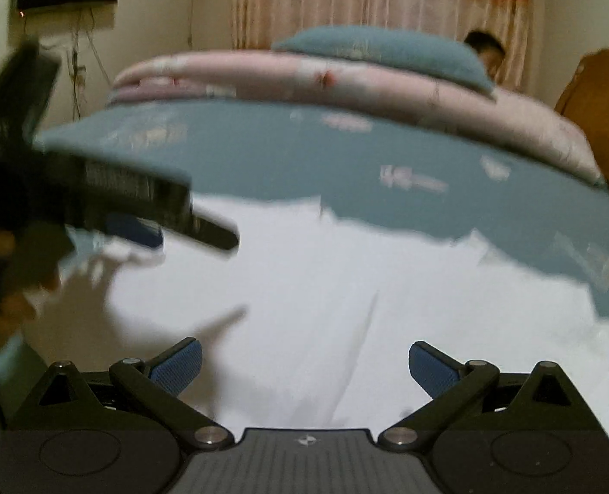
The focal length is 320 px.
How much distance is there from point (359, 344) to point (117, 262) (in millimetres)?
215

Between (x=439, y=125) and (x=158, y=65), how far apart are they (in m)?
1.110

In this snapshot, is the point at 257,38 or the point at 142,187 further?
the point at 257,38

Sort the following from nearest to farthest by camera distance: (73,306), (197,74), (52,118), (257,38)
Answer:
(73,306) < (197,74) < (52,118) < (257,38)

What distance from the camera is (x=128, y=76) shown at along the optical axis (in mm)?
1154

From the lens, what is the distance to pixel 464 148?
705mm

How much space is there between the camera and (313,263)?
265mm

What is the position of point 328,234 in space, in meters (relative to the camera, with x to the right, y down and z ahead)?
(0.023, -0.012, 0.304)

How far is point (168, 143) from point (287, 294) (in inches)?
19.41

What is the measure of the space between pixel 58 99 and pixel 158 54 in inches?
38.10

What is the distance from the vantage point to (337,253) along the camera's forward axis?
27.8 centimetres

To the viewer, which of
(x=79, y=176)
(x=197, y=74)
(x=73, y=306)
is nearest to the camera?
(x=79, y=176)

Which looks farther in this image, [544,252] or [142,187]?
[544,252]

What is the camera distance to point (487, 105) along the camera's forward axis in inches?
29.46

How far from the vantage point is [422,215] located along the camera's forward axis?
371 millimetres

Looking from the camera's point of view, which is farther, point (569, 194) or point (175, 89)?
point (175, 89)

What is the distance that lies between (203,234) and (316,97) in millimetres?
899

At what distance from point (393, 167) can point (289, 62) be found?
642 mm

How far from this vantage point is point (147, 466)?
0.041 meters

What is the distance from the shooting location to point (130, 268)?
0.245 m

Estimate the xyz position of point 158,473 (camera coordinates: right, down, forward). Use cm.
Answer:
(-2.5, 3.8, 4.0)

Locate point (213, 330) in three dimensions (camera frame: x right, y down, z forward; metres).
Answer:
(-0.059, 0.054, 0.198)

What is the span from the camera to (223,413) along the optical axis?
0.497 feet
